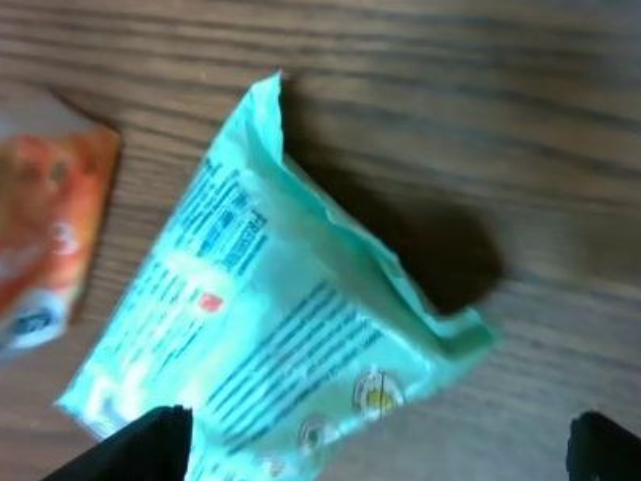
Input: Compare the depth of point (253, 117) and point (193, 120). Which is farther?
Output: Point (193, 120).
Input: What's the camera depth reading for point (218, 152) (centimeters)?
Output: About 11.5 centimeters.
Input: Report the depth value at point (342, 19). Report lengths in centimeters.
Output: About 11.5 centimeters.
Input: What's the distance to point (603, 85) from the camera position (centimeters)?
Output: About 9.9 centimeters.
